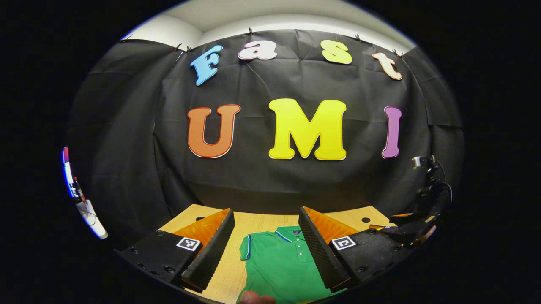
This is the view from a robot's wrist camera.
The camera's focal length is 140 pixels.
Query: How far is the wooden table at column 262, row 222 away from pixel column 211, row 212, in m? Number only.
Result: 0.261
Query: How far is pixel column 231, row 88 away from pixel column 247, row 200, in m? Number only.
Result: 0.624
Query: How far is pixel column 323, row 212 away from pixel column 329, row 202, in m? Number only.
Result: 0.070
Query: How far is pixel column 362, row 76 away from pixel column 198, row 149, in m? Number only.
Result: 0.993
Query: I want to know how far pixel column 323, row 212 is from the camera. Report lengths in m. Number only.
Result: 0.573
